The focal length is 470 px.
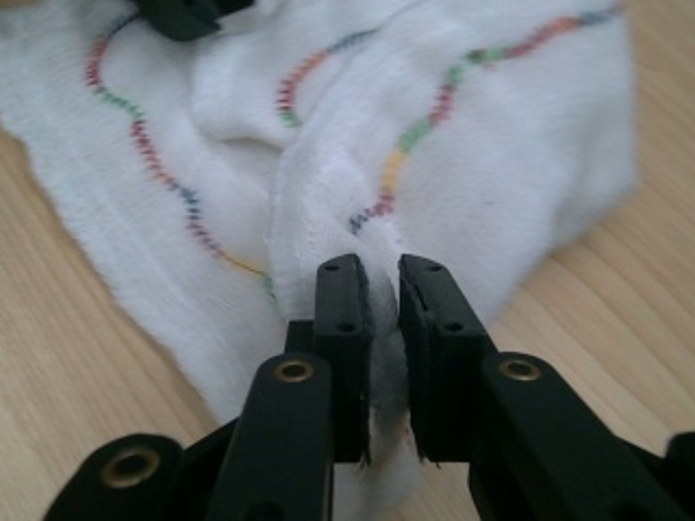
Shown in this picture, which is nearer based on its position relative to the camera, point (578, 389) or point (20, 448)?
point (20, 448)

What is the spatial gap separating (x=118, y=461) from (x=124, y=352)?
0.069m

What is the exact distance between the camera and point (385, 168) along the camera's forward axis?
12.7 centimetres

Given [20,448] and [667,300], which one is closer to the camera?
[20,448]

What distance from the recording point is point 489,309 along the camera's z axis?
12.8cm

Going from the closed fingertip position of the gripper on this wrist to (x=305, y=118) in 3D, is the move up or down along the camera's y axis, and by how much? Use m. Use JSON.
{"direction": "up", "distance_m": 0.046}

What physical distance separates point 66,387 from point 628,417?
0.510 feet

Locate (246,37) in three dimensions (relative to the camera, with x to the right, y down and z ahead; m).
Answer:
(-0.033, -0.073, 0.154)

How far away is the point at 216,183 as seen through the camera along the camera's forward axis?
14.2 cm

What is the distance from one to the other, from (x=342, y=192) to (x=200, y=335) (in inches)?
2.07

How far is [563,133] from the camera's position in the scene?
14.2 cm

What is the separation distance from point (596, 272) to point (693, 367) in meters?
0.042

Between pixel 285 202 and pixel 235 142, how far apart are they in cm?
4.3

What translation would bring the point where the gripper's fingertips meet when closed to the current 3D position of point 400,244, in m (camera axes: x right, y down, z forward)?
(0.007, -0.011, 0.012)

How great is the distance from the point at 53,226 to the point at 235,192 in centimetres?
5.0

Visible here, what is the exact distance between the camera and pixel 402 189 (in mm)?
128

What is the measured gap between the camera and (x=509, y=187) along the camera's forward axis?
0.434 feet

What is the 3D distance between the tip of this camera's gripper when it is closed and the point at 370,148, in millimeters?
38

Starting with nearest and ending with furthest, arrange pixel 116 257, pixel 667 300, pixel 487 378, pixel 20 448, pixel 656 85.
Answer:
pixel 487 378 → pixel 20 448 → pixel 116 257 → pixel 667 300 → pixel 656 85

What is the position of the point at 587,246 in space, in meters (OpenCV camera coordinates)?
(0.083, -0.005, 0.165)

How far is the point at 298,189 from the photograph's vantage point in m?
0.114

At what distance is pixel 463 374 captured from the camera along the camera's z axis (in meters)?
0.074

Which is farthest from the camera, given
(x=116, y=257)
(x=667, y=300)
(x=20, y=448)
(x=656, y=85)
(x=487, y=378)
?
(x=656, y=85)

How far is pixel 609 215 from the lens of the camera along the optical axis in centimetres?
17.3

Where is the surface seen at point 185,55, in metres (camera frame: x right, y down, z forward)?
(-0.054, -0.068, 0.156)

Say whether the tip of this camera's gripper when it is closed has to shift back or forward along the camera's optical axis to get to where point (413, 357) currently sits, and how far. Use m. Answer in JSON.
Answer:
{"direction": "back", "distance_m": 0.029}
